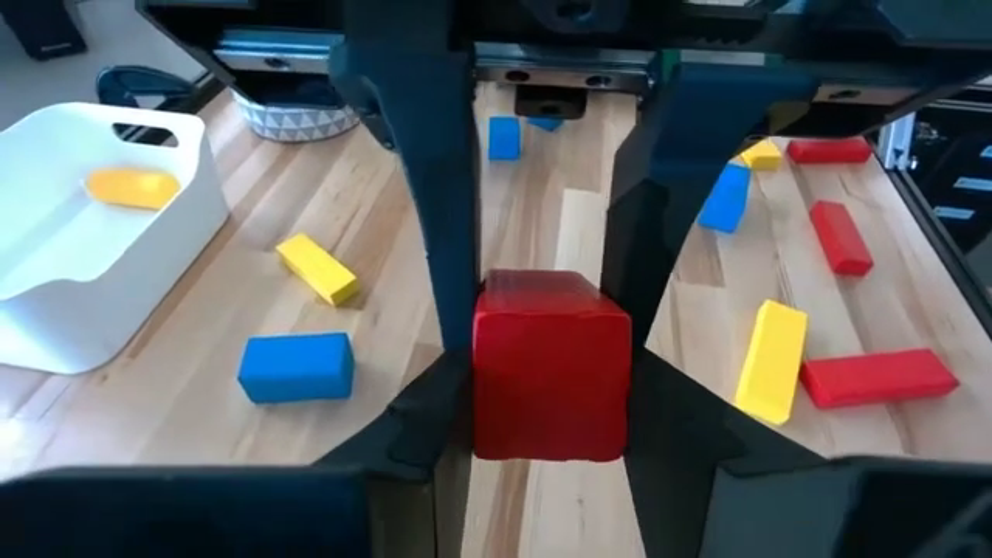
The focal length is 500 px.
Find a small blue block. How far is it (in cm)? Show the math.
Location: (298, 366)
Edge pixels: (238, 371), (351, 365)
Size in pixels = sqrt((351 - 238)^2 + (371 - 365)^2) = 113 px
True size ≈ 6.5 cm
Distance = focal length * true size / size in pixels = 500 * 6.5 / 113 = 28.8 cm
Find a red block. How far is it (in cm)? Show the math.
Location: (552, 341)
Edge pixels: (472, 363), (629, 367)
Size in pixels = sqrt((629 - 472)^2 + (367 - 363)^2) = 157 px
True size ≈ 2.9 cm
Distance = focal length * true size / size in pixels = 500 * 2.9 / 157 = 9.2 cm
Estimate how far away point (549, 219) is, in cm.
44.2
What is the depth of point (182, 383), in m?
0.32
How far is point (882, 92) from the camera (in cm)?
11.1
